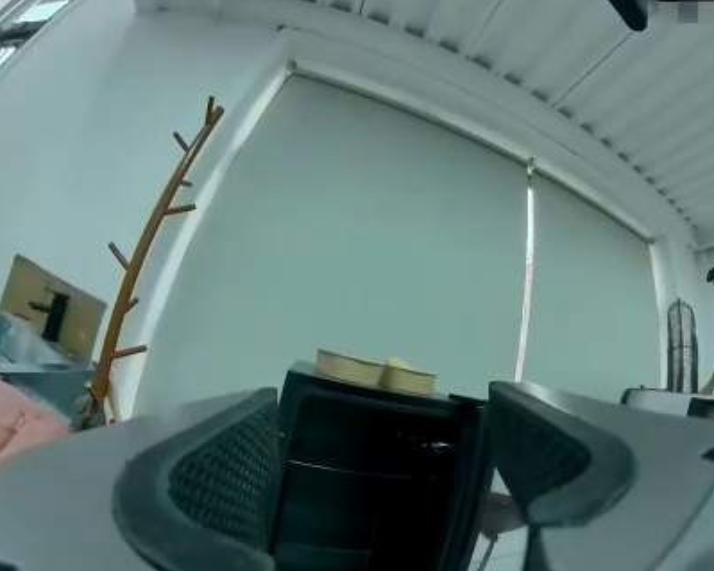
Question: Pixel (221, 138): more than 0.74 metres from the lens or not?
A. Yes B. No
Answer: A

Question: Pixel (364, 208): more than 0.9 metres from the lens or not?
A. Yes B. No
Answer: A

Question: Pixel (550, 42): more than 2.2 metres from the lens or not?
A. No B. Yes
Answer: A

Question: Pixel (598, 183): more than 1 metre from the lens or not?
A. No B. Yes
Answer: B

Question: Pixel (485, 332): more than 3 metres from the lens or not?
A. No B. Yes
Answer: A

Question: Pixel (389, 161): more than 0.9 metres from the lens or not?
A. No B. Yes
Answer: B

